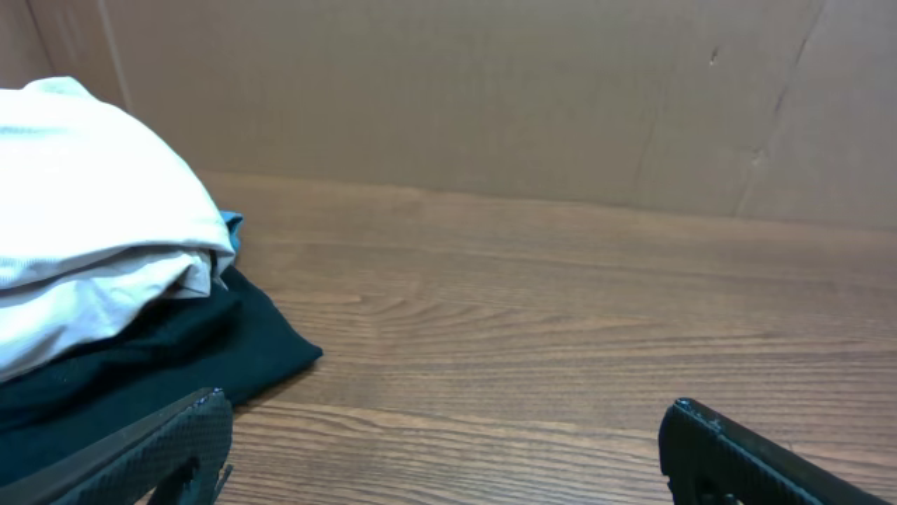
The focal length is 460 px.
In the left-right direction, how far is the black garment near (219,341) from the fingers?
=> Close to 149 millimeters to the left.
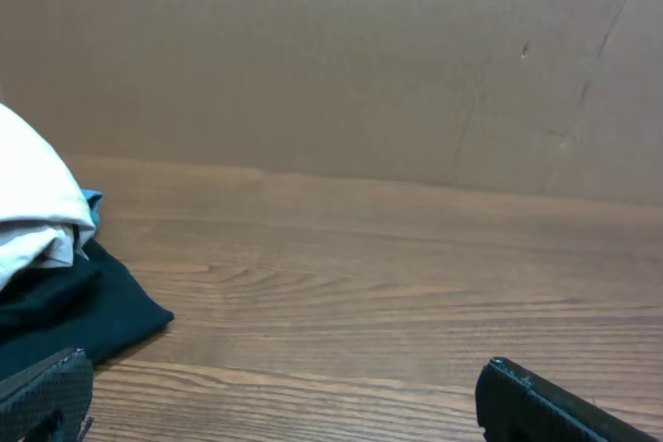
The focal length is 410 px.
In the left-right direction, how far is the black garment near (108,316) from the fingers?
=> Close to 130 millimeters to the left.
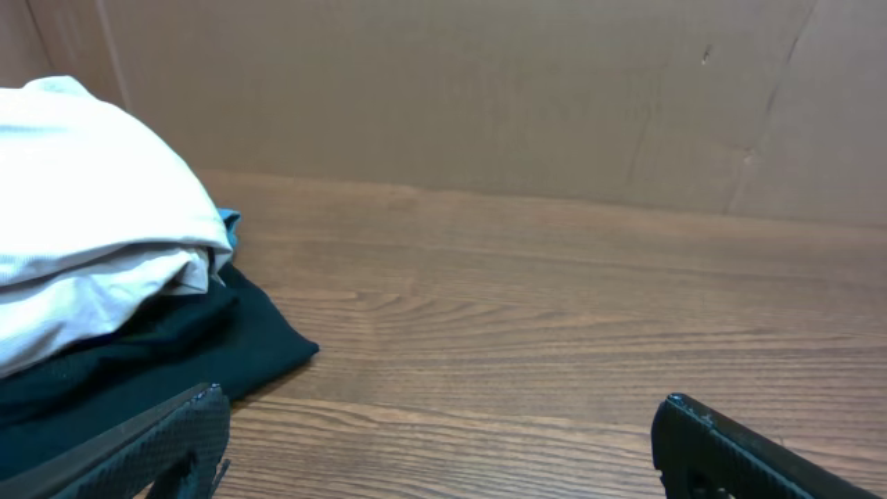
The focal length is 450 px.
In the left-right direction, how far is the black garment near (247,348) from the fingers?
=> Close to 130 millimeters to the left.
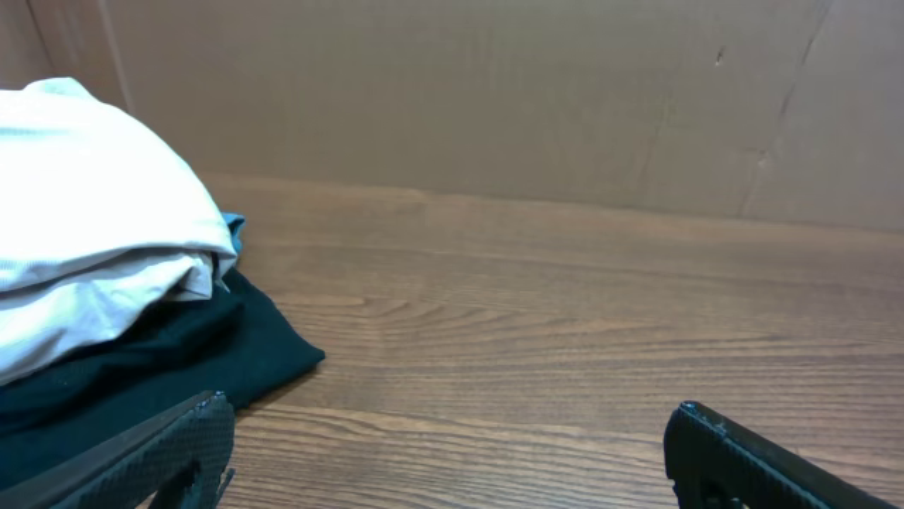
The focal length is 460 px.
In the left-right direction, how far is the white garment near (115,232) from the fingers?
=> Close to 179 millimeters to the left.
